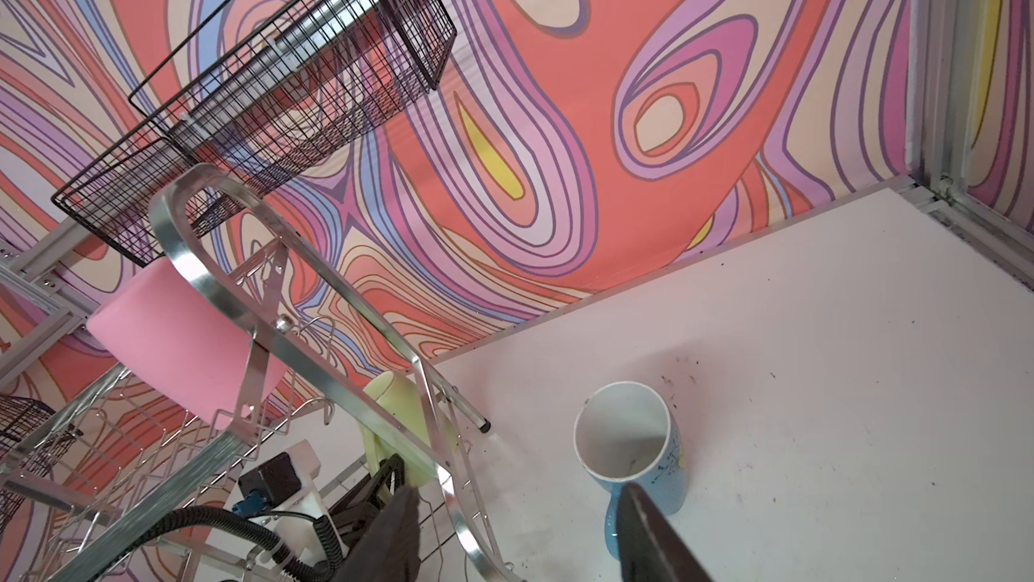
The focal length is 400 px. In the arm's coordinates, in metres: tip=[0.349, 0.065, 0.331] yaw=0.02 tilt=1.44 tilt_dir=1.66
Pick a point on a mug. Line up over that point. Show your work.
Mug: pixel (628, 448)
Spot straight below the gripper: below the picture
Error right in the picture ~ -0.023 m
Error up in the picture ~ 0.179 m
Picture right, in the arm's axes = (cos(yaw), sin(yaw)) = (cos(0.02), sin(0.02)) = (1.000, 0.020)
Picture up, in the arm's axes = (-sin(yaw), cos(yaw)) = (-0.020, 1.000)
Move = error right * picture right + error up * picture up = -0.023 * (1.000, 0.020) + 0.179 * (-0.020, 1.000) = (-0.027, 0.179) m
New position = tip + move = (0.349, 0.065) + (-0.027, 0.179) = (0.322, 0.244) m
Distance to move = sqrt((-0.027)**2 + 0.179**2) = 0.181 m
Already lined up (within 0.02 m)? 0.181 >= 0.02, so no
